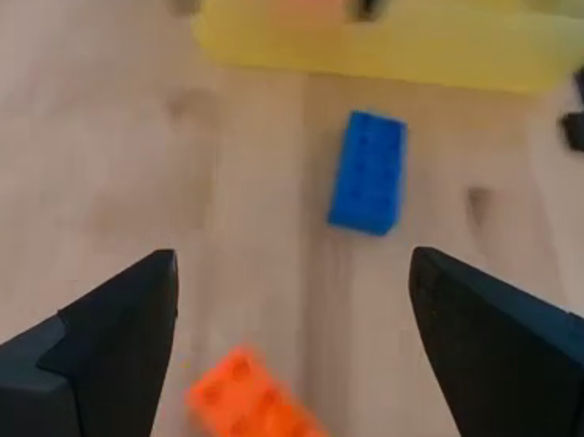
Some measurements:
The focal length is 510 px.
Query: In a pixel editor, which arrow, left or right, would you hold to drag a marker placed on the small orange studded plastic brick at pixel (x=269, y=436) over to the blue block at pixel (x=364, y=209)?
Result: right
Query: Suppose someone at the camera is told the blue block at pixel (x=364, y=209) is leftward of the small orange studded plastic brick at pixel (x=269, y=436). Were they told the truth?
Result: no
